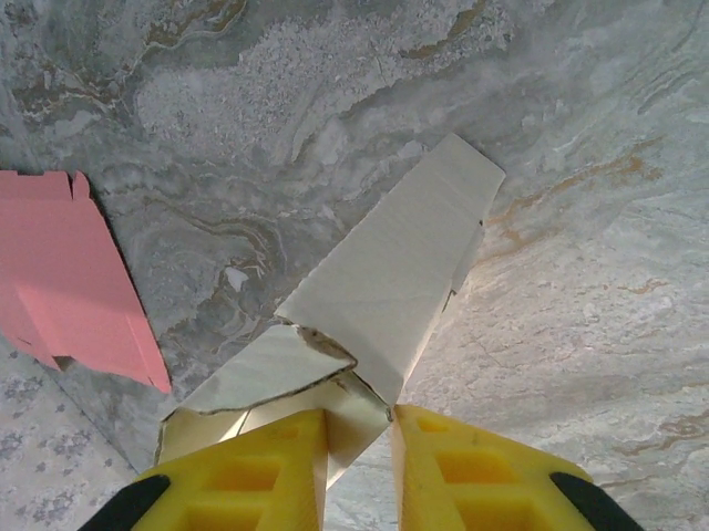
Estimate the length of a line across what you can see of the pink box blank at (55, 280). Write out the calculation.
True size ≈ 22.7 cm
Opposite edges: (10, 171), (92, 368)
Apparent size = √((92 - 10)² + (368 - 171)²) = 213 px
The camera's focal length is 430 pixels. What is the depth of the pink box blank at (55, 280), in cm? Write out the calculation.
Depth = focal length × true size / apparent size = 430 × 22.7 / 213 = 45.8 cm
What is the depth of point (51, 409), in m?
0.68
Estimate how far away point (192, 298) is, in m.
0.34
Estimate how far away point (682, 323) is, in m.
0.17
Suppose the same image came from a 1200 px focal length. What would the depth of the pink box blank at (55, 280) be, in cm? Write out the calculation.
Depth = focal length × true size / apparent size = 1200 × 22.7 / 213 = 127.9 cm
